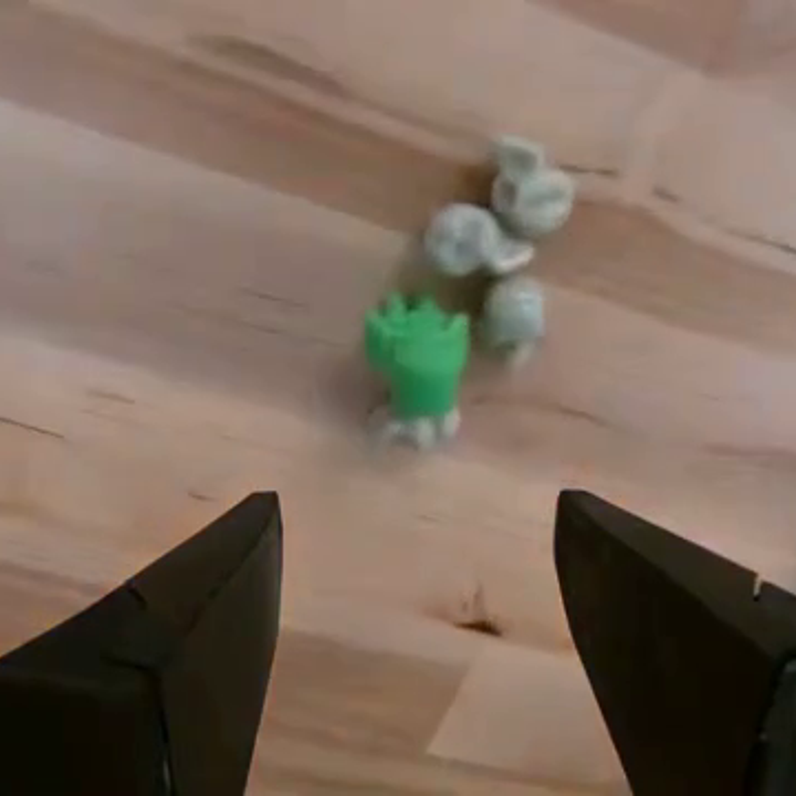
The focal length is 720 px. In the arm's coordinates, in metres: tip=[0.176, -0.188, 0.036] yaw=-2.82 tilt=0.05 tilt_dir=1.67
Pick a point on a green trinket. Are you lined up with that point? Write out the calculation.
Green trinket: at (414, 357)
Where the gripper would land: (417, 421)
Offset right in the image ≈ -0.002 m
Offset up in the image ≈ 0.020 m
Image right, in the arm's axes = (cos(yaw), sin(yaw)) = (cos(-2.82), sin(-2.82)) = (-0.949, -0.316)
Image up, in the arm's axes = (-sin(yaw), cos(yaw)) = (0.316, -0.949)
Move = offset right × image right + offset up × image up = -0.002 × (-0.949, -0.316) + 0.020 × (0.316, -0.949) = (0.008, -0.018) m
Target = tip + move = (0.176, -0.188) + (0.008, -0.018) = (0.184, -0.206) m
Length of the move = √(0.008² + (-0.018)²) = 0.01970 m
Lined up (within 0.02 m)? 0.01970 < 0.02, so yes
